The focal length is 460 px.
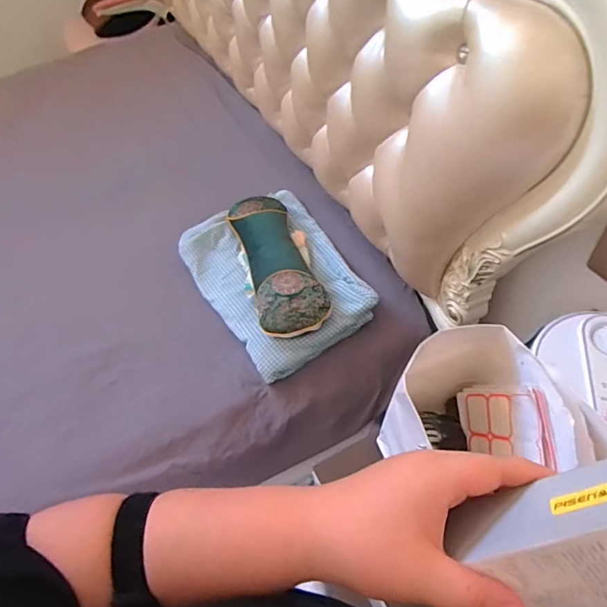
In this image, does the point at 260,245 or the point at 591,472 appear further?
the point at 260,245

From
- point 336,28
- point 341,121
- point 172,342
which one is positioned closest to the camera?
point 336,28

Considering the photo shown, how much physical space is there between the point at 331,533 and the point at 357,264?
2.813 ft

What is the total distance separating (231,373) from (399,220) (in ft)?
1.48

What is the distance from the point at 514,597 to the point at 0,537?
0.936ft

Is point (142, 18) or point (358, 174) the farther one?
point (142, 18)

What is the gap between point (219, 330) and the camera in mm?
1004

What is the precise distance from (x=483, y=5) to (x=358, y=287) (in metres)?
0.53

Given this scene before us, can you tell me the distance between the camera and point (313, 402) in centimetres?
94.7

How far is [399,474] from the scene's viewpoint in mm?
241

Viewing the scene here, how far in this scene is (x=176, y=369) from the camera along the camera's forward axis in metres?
0.99

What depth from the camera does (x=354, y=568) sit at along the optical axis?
22.5 cm

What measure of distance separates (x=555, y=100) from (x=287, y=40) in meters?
0.71

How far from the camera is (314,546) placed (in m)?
0.23

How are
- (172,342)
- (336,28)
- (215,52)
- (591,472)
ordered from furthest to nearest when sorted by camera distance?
(215,52), (172,342), (336,28), (591,472)

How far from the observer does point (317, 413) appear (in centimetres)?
95.5

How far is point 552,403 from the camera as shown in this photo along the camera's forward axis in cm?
44.2

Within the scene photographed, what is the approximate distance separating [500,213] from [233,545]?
600mm

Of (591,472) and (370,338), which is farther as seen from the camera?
(370,338)

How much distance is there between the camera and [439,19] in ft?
2.00

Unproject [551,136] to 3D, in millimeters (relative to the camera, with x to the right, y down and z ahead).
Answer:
(300, -200, 550)

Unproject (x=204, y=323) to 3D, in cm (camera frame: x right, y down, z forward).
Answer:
(-21.7, 4.5, 102.6)

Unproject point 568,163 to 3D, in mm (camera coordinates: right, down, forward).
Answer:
(319, -167, 545)
